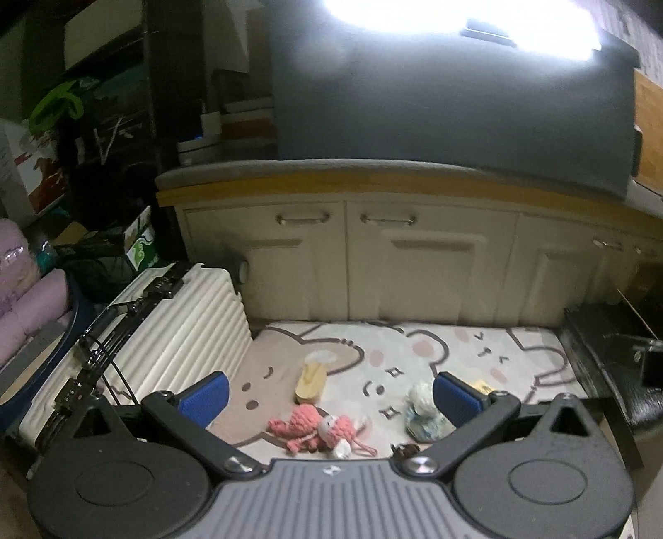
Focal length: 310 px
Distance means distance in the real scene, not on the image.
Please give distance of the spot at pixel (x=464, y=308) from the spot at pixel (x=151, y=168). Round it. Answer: 78 cm.
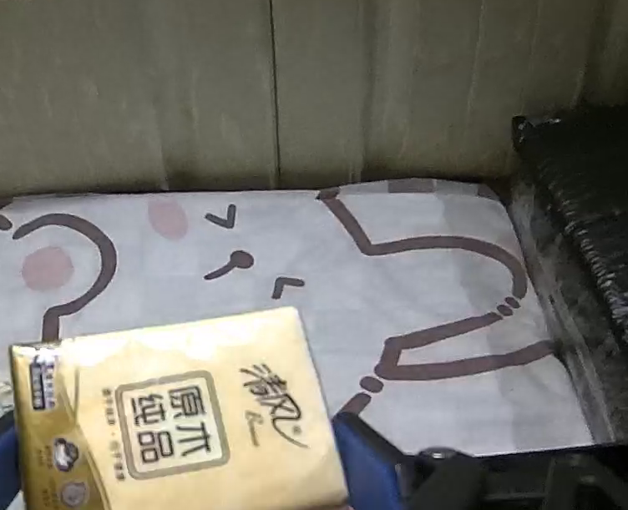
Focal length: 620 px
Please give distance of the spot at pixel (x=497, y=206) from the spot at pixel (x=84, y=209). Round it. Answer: 34 cm.
